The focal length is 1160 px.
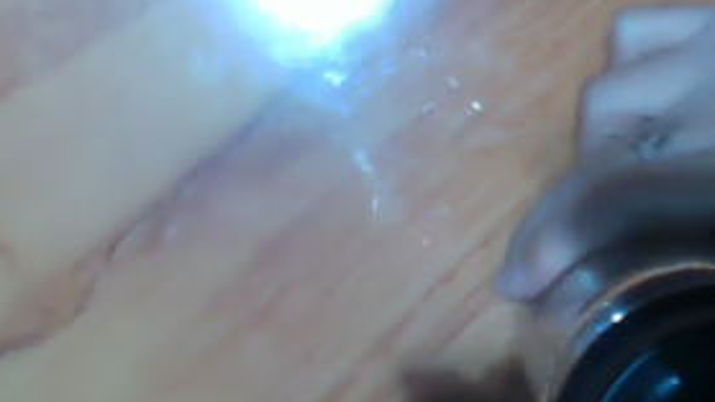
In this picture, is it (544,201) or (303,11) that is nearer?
(544,201)

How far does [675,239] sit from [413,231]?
0.077m

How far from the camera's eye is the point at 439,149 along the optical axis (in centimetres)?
30.3

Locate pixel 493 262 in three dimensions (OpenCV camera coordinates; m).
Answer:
(0.036, 0.016, 0.305)

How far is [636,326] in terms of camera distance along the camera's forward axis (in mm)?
191

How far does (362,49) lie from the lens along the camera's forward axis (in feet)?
0.989

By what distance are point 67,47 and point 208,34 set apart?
0.035 meters

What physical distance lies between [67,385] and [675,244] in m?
0.163

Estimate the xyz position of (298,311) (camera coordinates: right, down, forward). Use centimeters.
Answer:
(-1.5, 2.9, 31.0)

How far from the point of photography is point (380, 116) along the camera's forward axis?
0.303m

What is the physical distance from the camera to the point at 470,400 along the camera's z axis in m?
0.309

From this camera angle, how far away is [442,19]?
299 mm

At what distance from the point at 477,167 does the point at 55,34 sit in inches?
4.42

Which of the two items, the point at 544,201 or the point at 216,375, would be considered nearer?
the point at 544,201

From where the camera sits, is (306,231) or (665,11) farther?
(306,231)

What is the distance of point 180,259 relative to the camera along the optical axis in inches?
12.23

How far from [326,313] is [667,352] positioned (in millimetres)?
138

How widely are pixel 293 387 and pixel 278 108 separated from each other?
7.3 cm

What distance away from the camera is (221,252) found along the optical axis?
310mm

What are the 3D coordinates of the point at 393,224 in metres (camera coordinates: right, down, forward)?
(0.009, 0.006, 0.306)

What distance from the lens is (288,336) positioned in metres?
0.311
